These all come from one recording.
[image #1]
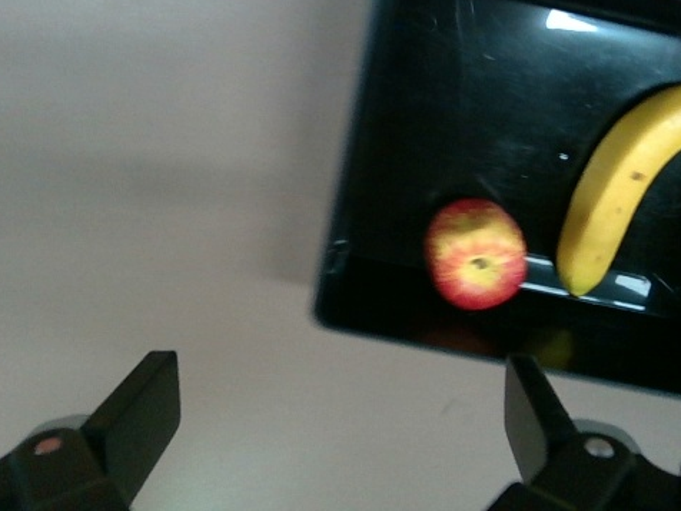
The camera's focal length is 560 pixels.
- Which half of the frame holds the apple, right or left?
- Right.
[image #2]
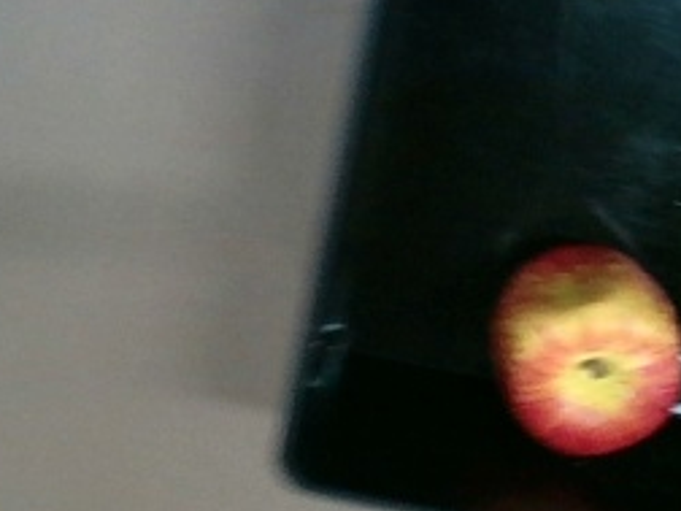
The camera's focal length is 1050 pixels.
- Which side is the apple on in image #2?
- Right.
